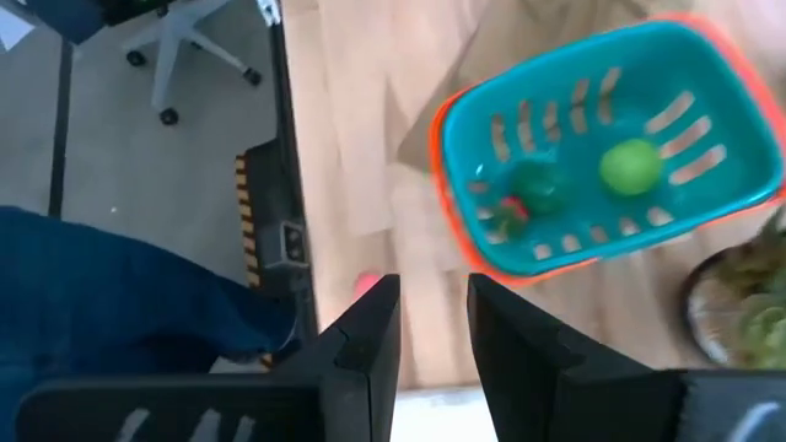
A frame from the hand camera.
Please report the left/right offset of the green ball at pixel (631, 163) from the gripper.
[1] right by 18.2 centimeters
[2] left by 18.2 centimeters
[1]
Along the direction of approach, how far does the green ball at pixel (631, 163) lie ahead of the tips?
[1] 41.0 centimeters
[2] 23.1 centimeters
[2]
